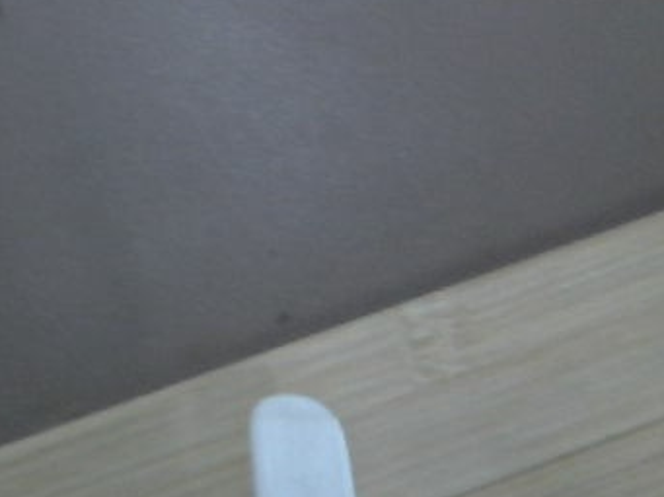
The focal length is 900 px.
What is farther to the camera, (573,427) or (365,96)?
(365,96)

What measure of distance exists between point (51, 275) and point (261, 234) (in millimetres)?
55

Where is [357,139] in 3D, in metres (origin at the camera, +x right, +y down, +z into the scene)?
(0.007, -0.029, 0.239)

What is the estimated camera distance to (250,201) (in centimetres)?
23.2

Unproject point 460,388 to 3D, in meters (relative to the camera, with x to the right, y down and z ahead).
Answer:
(0.028, 0.030, 0.203)

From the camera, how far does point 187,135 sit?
237 millimetres

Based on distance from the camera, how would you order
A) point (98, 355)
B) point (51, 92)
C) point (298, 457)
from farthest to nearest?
point (51, 92), point (98, 355), point (298, 457)

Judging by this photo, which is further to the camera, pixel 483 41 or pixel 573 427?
pixel 483 41

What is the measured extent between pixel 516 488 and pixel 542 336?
33 mm

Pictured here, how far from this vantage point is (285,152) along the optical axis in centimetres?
23.7

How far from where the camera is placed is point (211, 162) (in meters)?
0.235

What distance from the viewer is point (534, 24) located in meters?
0.252

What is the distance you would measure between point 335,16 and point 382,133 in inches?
1.49

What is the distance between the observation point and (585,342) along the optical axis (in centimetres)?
20.8

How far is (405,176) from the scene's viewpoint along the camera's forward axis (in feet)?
0.776

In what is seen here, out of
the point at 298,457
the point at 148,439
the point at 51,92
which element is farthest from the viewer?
the point at 51,92

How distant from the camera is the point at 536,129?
24.2 cm

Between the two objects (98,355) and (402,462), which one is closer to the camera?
(402,462)

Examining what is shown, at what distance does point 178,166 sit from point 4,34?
66 mm

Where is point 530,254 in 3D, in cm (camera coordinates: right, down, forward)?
(4.9, 0.1, 23.1)

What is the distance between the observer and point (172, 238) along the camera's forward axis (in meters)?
0.228

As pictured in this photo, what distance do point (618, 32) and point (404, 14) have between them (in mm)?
58

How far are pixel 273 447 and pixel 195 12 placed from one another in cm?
15.2
